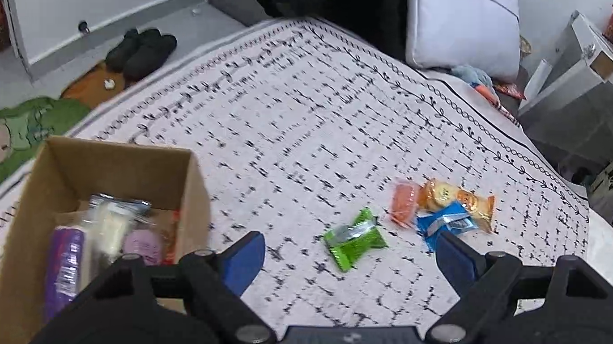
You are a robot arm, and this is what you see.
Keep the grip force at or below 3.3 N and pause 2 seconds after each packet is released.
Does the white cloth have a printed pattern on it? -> Yes, it does
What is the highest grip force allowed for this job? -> 3.3 N
will need to grip the small pink packet at <405, 201>, how wide is it
[cm] -> 3.1 cm
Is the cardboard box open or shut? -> Open at the top
Given the green packet at <355, 239> and the small pink packet at <405, 201>, return the one farther from the camera. -> The small pink packet
I need to know which of the cardboard box at <193, 190> and the orange packet at <457, 201> is farther from the camera. -> The orange packet
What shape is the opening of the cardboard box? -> The opening of the box is roughly rectangular.
